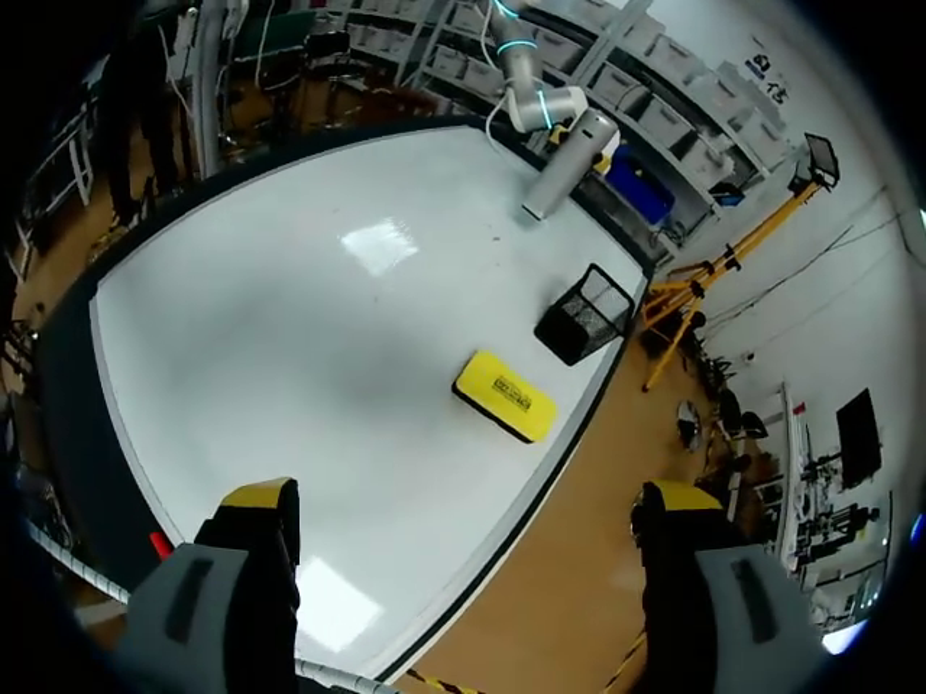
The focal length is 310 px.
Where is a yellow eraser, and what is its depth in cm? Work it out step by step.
Pixel: (486, 383)
Endpoints: (464, 367), (549, 428)
Span in the image = √((549 − 464)² + (428 − 367)²) = 105 px
Actual span ≈ 11.0 cm
Depth = focal length × actual span ÷ span in the image = 310 × 11.0 ÷ 105 = 32.5 cm
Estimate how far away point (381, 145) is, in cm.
45.9
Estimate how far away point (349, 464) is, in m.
0.244
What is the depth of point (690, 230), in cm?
163.1
